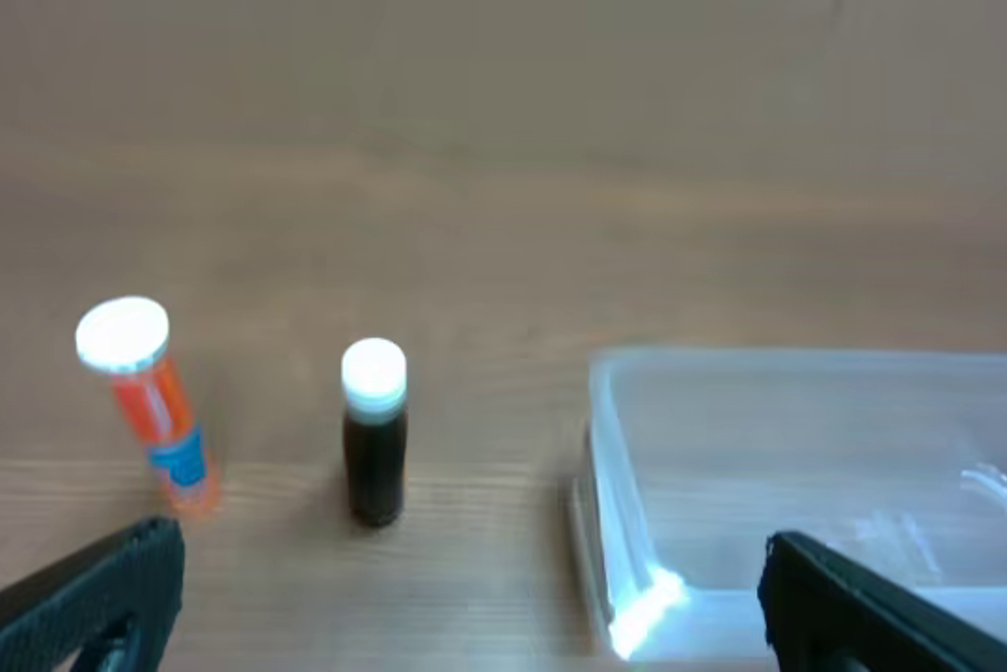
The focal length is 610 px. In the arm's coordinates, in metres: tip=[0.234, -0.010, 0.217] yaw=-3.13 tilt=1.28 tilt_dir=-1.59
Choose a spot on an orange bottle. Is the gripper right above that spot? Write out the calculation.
Orange bottle: at (151, 411)
Spot straight below the gripper: below the image
Offset right in the image ~ -0.127 m
Offset up in the image ~ 0.122 m
Image right, in the arm's axes = (cos(yaw), sin(yaw)) = (cos(-3.13), sin(-3.13)) = (-1.000, -0.012)
Image up, in the arm's axes = (-sin(yaw), cos(yaw)) = (0.012, -1.000)
Move = offset right * image right + offset up * image up = -0.127 * (-1.000, -0.012) + 0.122 * (0.012, -1.000) = (0.128, -0.120) m
New position = tip + move = (0.234, -0.010) + (0.128, -0.120) = (0.362, -0.130) m
Length of the move = sqrt(0.128**2 + (-0.120)**2) = 0.175 m
Lined up (within 0.02 m)? 0.175 >= 0.02, so no
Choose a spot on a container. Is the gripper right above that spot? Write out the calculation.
Container: at (806, 448)
Spot straight below the gripper: below the image
Offset right in the image ~ 0.237 m
Offset up in the image ~ 0.189 m
Image right, in the arm's axes = (cos(yaw), sin(yaw)) = (cos(-3.13), sin(-3.13)) = (-1.000, -0.012)
Image up, in the arm's axes = (-sin(yaw), cos(yaw)) = (0.012, -1.000)
Move = offset right * image right + offset up * image up = 0.237 * (-1.000, -0.012) + 0.189 * (0.012, -1.000) = (-0.235, -0.192) m
New position = tip + move = (0.234, -0.010) + (-0.235, -0.192) = (-0.001, -0.202) m
Length of the move = sqrt((-0.235)**2 + (-0.192)**2) = 0.303 m
Lined up (within 0.02 m)? 0.303 >= 0.02, so no
